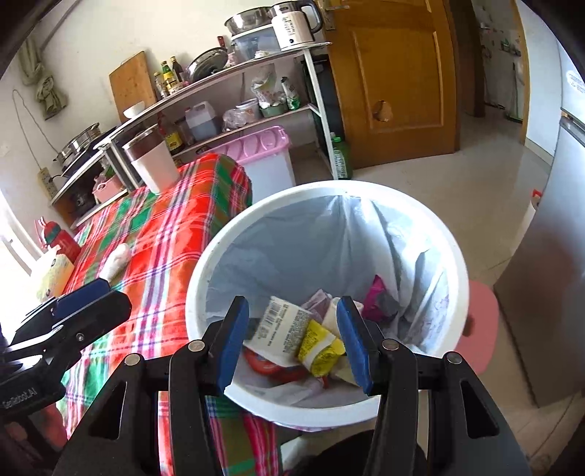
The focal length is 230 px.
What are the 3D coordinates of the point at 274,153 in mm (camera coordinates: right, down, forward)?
(-68, -393, 898)

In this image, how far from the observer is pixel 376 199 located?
231 millimetres

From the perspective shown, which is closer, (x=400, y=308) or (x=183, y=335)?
(x=183, y=335)

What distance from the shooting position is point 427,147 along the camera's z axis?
3.568 ft

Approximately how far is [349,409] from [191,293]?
0.525 feet

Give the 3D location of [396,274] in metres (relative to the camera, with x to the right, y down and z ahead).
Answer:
(0.125, 0.033, 0.246)

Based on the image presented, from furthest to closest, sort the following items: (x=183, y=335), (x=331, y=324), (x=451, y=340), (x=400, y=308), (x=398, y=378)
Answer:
1. (x=400, y=308)
2. (x=331, y=324)
3. (x=183, y=335)
4. (x=451, y=340)
5. (x=398, y=378)

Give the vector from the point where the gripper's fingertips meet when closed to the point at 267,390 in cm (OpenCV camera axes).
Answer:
(-1.8, 6.8, 1.1)

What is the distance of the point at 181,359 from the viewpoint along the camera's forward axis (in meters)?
0.066

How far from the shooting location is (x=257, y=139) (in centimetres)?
102.4

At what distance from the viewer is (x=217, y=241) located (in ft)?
0.750

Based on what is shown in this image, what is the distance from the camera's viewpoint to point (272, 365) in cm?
20.2

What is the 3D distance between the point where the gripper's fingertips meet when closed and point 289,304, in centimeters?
8.8

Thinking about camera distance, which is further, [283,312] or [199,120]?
[199,120]

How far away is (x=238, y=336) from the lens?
0.315 feet

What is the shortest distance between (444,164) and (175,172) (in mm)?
1377

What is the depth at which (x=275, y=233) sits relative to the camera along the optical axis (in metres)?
0.270

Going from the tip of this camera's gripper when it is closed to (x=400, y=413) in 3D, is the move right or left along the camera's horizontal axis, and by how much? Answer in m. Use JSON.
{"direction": "right", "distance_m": 0.030}

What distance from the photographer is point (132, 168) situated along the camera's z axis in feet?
3.032

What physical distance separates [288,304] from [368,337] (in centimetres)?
13.8

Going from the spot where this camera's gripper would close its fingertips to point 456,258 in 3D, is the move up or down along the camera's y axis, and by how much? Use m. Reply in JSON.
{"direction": "up", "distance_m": 0.027}

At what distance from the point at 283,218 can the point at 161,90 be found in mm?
1343

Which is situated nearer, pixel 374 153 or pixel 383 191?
pixel 383 191

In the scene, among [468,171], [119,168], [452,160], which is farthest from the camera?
[452,160]

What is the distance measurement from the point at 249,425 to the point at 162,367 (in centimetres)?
14.6

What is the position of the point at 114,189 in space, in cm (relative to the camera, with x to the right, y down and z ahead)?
(-93.3, -30.4, 89.0)

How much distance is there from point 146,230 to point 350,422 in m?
0.366
